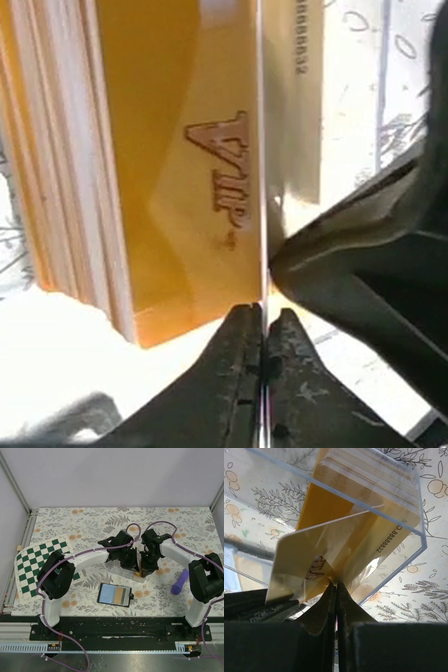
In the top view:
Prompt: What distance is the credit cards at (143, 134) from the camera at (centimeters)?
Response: 15 centimeters from the camera.

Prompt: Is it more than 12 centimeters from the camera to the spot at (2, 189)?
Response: yes

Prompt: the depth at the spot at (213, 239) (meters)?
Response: It's roughly 0.17 meters from the lens.

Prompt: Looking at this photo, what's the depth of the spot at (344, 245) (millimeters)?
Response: Roughly 141 millimeters from the viewpoint.

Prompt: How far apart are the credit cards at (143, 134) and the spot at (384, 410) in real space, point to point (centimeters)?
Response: I'd say 22 centimeters.

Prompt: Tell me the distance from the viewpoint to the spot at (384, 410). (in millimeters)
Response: The depth is 323 millimeters.

